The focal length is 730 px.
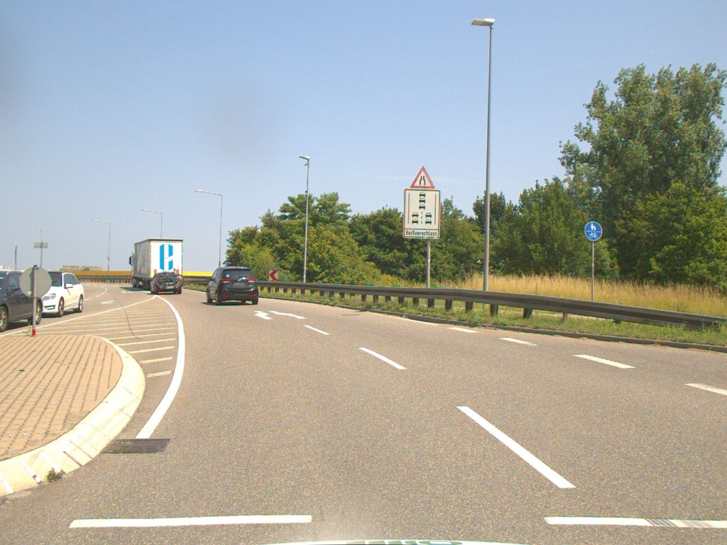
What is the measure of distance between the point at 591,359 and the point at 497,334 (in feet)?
13.5

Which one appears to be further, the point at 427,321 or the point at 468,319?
the point at 427,321

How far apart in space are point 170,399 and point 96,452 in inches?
99.9

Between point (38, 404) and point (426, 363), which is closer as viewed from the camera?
point (38, 404)

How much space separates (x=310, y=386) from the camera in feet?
30.8

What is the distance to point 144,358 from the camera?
40.6 feet

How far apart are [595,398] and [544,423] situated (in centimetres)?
151

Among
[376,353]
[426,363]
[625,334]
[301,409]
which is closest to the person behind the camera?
[301,409]

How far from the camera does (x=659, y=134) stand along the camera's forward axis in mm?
74894

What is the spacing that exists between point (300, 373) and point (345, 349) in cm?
284

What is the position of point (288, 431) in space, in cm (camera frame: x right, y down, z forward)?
(-69, 140, 676)

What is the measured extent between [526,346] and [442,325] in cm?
483

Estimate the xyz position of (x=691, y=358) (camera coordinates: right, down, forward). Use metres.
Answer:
(5.15, 1.29, 11.52)

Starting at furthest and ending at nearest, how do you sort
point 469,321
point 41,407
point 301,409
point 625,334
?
point 469,321 → point 625,334 → point 301,409 → point 41,407

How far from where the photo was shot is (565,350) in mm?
12750

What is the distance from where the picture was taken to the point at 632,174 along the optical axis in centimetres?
7677

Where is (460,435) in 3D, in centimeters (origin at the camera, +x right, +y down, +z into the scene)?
(87, 141, 663)

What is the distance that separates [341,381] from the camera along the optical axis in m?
9.63

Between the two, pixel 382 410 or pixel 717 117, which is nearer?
pixel 382 410

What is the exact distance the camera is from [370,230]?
68.1 m

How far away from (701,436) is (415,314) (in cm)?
1489

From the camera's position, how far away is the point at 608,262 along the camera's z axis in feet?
226

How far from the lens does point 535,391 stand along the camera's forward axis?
891 centimetres
